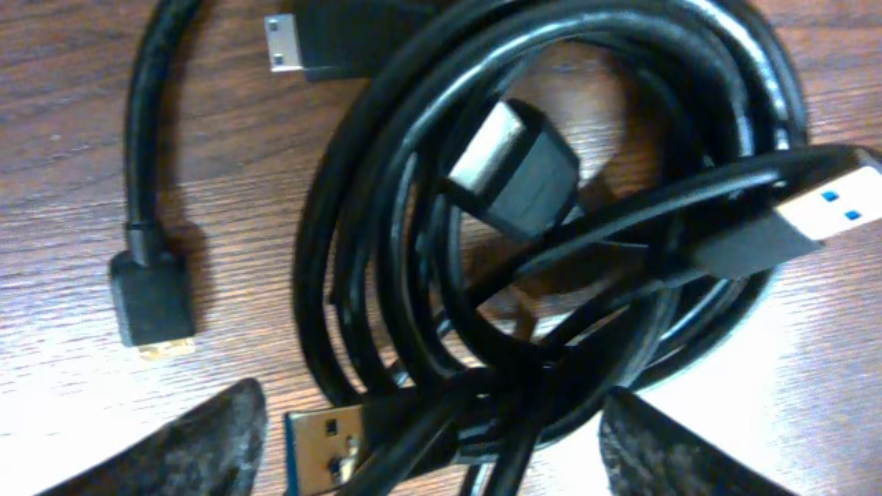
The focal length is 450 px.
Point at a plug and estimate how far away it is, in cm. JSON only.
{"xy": [513, 178], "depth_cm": 7.5}
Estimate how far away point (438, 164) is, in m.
0.075
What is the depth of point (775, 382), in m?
0.164
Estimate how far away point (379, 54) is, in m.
0.096
